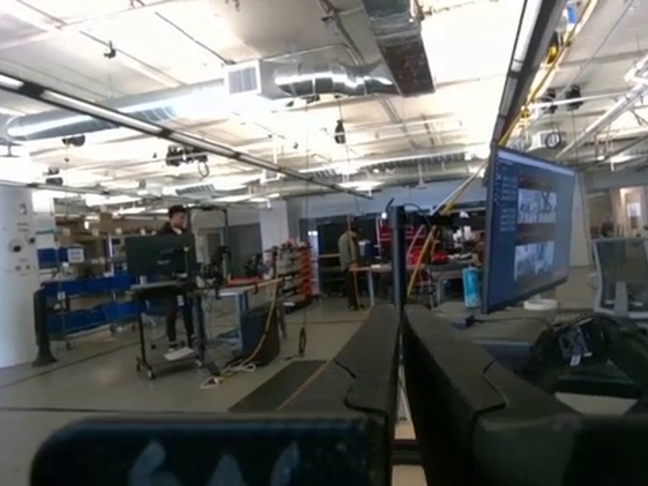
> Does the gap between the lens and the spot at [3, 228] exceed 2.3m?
yes
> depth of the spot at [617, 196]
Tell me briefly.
5.05m, roughly.
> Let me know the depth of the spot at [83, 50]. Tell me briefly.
Looks like 3.76m.
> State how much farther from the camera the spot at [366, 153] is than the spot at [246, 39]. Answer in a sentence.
The spot at [366, 153] sits 2.28m further back.
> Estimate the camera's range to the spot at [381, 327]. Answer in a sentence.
Its depth is about 0.09m.
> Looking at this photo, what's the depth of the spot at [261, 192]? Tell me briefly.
Close to 6.30m.
